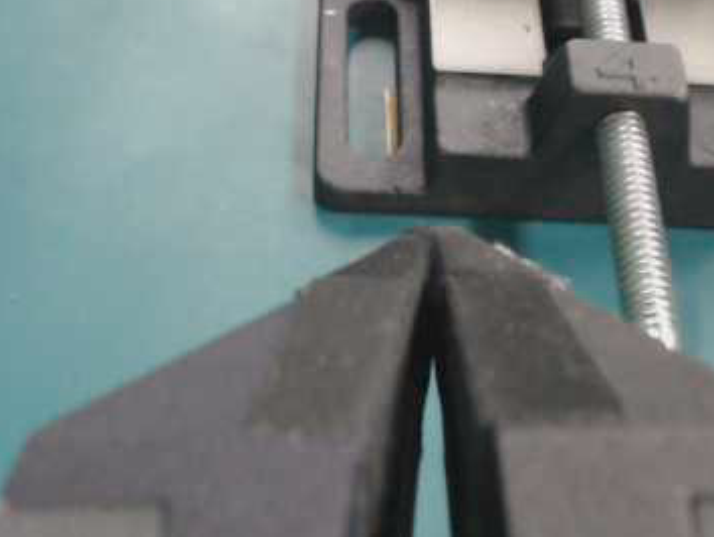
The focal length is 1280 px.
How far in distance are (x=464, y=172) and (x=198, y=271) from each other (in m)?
0.079

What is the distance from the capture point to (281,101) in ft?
1.316

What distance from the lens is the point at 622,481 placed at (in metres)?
0.078

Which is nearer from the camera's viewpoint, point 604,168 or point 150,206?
point 604,168

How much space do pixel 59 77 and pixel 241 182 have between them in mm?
71

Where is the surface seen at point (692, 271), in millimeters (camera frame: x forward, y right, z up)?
(368, 97, -1)

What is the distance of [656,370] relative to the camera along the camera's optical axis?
0.096 meters

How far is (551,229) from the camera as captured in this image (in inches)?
14.79

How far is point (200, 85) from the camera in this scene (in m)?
0.402

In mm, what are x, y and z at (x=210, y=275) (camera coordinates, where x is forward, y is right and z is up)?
(355, -40, -2)

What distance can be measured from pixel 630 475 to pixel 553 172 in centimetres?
28.6

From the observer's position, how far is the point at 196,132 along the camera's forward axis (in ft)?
1.278

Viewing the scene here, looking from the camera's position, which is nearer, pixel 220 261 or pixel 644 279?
pixel 644 279

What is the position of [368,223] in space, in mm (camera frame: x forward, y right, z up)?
(372, 3, 13)

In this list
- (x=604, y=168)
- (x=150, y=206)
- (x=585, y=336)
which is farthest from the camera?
(x=150, y=206)

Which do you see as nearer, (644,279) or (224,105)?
(644,279)

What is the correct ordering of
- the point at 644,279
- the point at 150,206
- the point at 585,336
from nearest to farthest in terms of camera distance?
1. the point at 585,336
2. the point at 644,279
3. the point at 150,206

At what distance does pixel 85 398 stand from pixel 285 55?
141mm

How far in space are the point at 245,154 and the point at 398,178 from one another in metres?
0.049

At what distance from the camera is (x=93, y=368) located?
333 millimetres

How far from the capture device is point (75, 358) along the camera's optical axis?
1.100ft

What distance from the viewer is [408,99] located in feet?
1.291

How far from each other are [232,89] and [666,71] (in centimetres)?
13.7
